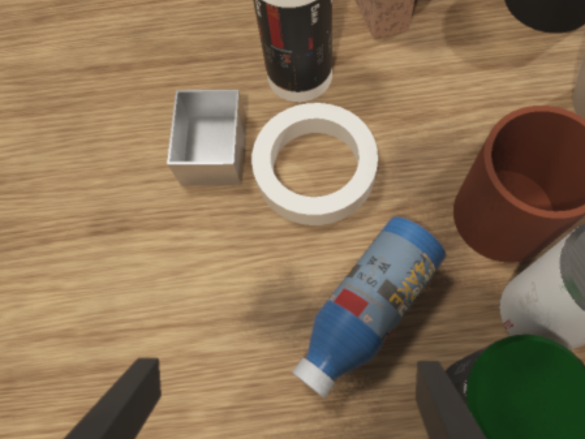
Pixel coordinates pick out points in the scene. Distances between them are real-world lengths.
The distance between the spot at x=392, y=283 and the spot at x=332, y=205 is 9 cm.
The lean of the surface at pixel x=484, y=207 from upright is 0 degrees.
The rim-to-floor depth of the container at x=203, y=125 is 4 cm.
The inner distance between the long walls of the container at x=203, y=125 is 5 cm.
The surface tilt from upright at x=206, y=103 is 0 degrees.
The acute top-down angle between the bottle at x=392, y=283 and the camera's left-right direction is 52 degrees.
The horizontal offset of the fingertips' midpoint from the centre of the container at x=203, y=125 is 24 cm.
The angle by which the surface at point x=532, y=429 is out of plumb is 90 degrees.
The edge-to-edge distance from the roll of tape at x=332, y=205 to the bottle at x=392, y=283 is 3 cm.
